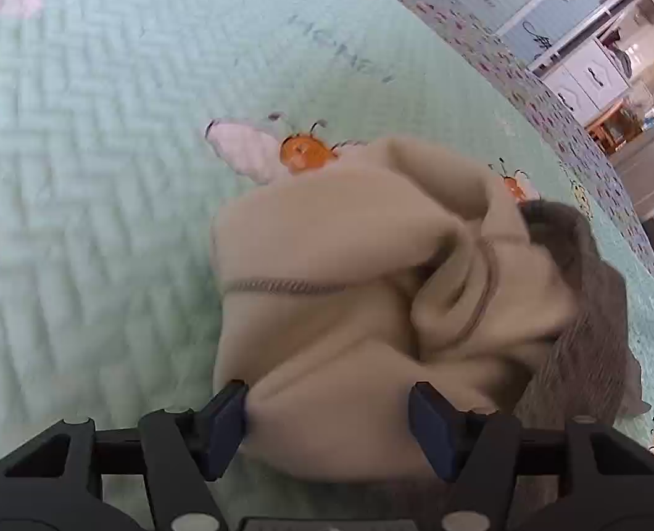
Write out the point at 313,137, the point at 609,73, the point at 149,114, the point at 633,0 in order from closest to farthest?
the point at 149,114, the point at 313,137, the point at 633,0, the point at 609,73

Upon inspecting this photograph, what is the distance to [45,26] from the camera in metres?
0.206

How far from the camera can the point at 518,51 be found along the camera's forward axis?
2025 mm

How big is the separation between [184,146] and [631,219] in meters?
1.338

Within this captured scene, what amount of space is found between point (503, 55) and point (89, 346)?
1262 millimetres

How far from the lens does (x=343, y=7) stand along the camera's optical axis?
0.503 m

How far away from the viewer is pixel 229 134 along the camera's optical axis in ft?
0.837

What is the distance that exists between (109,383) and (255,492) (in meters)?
0.065

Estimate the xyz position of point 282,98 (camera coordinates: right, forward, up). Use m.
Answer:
(-0.031, 0.308, 0.117)

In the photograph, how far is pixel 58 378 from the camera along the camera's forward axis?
0.134 metres

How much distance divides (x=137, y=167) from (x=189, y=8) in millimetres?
181

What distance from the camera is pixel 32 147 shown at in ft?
0.557

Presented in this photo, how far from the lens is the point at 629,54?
6.711 ft

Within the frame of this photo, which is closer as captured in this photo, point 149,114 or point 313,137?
point 149,114

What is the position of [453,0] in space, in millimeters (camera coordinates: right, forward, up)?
(361, 1131, 766)

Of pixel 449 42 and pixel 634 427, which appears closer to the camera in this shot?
pixel 634 427

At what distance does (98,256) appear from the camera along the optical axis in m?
0.168

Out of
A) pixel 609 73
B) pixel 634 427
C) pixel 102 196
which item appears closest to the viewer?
pixel 102 196

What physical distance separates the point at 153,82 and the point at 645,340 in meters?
0.769

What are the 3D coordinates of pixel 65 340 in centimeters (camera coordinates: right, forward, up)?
(-9.2, 14.2, -2.6)

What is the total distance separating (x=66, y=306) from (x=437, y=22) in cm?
89.8

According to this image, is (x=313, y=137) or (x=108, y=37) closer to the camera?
(x=108, y=37)

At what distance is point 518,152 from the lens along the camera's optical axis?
2.045 ft
